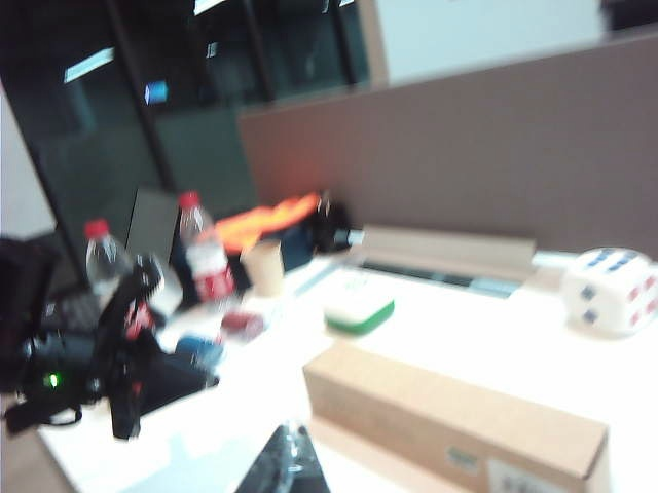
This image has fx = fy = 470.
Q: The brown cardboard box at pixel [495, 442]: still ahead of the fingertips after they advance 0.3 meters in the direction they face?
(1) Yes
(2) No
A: (2)
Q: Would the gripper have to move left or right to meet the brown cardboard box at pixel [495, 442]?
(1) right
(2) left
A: (1)
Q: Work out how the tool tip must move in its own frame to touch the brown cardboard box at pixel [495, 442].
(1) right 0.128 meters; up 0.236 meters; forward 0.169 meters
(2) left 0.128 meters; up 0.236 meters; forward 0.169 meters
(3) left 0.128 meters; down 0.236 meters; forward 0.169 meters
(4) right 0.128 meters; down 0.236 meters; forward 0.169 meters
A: (4)
